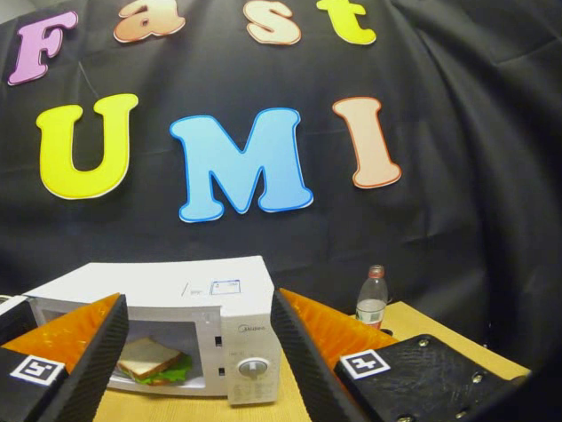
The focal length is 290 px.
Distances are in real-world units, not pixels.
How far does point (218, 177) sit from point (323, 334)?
628mm

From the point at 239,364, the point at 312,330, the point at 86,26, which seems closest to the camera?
the point at 312,330

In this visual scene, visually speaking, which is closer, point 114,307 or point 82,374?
point 82,374

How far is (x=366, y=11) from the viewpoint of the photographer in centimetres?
83.1

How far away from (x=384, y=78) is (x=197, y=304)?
35.64 inches

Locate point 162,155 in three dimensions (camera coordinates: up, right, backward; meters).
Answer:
(0.161, -0.301, -0.664)

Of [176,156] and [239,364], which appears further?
[176,156]

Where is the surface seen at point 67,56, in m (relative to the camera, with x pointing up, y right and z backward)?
(0.555, -0.638, -0.577)

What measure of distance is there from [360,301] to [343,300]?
0.221m

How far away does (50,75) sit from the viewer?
0.560 m

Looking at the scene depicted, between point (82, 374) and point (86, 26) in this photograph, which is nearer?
point (82, 374)

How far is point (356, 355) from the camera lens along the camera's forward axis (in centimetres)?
9.0

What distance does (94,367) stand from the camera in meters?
0.078

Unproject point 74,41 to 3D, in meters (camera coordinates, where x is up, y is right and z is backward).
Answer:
(0.631, -0.634, -0.580)

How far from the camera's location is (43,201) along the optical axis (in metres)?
0.569

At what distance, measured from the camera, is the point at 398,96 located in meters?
0.820

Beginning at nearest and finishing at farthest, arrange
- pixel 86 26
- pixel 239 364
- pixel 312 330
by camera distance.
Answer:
pixel 312 330, pixel 239 364, pixel 86 26

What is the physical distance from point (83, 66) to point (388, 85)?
38.79 inches

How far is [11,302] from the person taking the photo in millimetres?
263

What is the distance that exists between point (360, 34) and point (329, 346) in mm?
1073

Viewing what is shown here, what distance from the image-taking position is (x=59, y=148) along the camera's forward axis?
0.578 metres

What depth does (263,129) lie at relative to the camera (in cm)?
72.6

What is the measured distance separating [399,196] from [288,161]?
360mm
